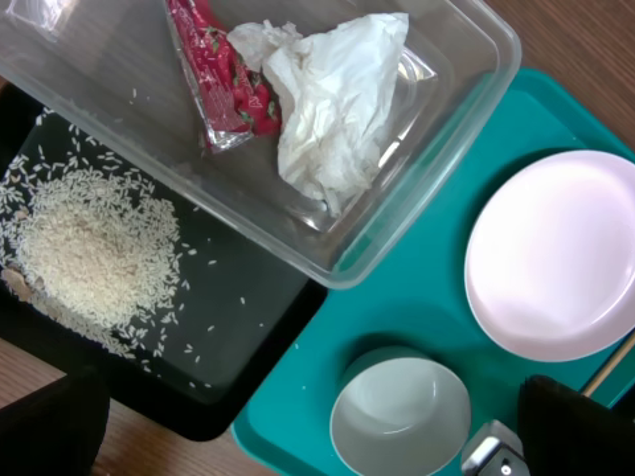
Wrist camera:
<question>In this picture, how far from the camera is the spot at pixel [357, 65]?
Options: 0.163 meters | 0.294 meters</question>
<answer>0.294 meters</answer>
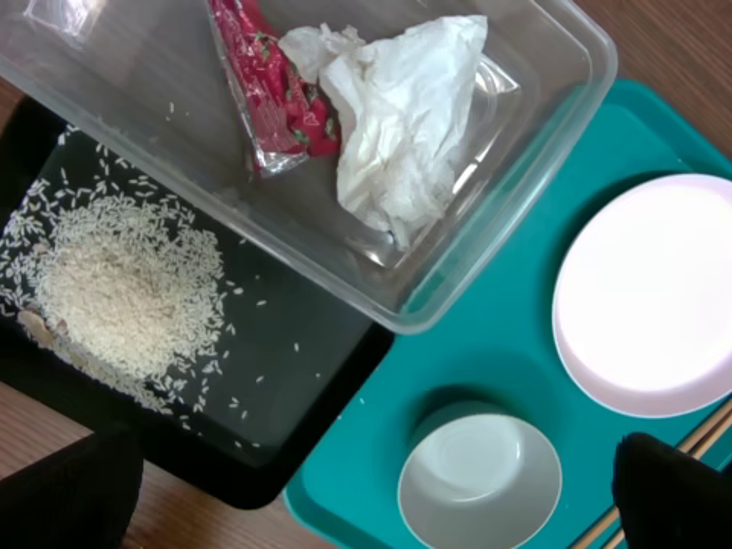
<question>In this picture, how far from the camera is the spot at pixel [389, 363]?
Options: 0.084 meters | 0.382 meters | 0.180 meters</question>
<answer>0.382 meters</answer>
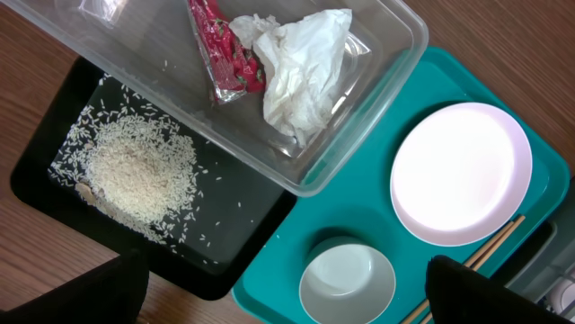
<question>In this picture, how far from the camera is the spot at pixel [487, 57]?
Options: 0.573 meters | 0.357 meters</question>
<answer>0.357 meters</answer>
